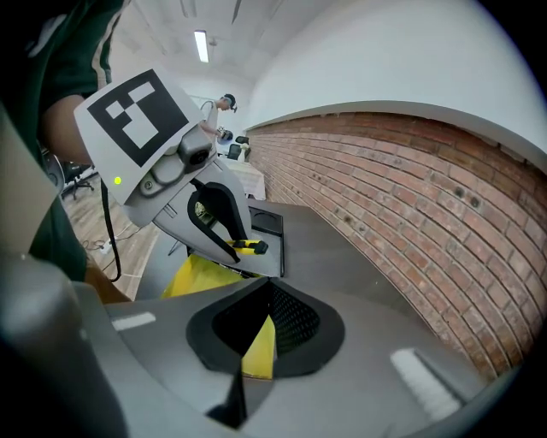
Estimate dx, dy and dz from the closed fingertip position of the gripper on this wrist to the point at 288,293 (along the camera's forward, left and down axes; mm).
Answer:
(-41, -16, -10)

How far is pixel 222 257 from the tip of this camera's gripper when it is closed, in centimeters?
5.6

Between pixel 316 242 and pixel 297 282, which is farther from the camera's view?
pixel 316 242

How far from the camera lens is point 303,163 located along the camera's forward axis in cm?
103.5

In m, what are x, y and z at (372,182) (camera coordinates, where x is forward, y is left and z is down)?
(0.537, -0.496, -0.161)

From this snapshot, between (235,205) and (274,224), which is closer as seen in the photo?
(235,205)

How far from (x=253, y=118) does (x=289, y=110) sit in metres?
1.685

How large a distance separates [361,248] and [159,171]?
0.754m

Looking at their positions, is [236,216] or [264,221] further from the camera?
[264,221]

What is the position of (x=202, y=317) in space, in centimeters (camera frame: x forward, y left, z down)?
(4.0, 2.8, 4.1)

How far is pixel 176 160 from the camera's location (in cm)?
10.2

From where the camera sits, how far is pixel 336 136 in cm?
73.3

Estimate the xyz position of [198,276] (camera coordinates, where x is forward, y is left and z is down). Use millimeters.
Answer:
(255, 165, 139)

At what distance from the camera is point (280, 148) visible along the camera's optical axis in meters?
1.424

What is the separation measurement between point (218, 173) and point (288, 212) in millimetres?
610

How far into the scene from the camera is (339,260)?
1.529ft

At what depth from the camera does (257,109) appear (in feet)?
6.855

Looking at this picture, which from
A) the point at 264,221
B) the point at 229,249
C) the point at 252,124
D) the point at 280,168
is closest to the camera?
the point at 229,249

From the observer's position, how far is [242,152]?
1826 millimetres

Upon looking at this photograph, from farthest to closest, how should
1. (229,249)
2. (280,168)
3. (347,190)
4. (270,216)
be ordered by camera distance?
(280,168) → (347,190) → (270,216) → (229,249)

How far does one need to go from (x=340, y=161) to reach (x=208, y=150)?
0.816 meters

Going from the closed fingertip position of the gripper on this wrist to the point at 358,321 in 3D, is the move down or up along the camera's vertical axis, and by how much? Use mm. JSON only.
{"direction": "down", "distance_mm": 227}

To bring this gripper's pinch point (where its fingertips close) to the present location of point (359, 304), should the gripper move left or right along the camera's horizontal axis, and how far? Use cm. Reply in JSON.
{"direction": "right", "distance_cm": 26.5}

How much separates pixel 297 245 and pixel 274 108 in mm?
1713

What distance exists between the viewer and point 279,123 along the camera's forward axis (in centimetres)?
151.1

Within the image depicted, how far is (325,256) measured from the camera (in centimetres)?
46.7

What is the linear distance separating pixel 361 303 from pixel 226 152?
3443 millimetres
